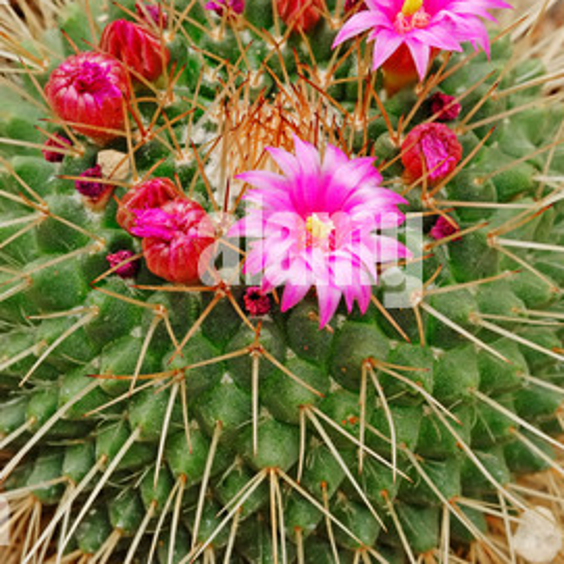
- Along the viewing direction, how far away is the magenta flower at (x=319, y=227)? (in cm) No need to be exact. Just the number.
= 18
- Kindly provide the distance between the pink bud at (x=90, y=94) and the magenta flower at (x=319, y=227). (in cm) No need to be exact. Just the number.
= 4
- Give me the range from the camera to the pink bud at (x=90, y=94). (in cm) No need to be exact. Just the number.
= 20
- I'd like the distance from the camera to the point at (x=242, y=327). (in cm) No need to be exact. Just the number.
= 19
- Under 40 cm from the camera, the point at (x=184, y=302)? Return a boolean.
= True
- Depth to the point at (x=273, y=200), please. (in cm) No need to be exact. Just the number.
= 18
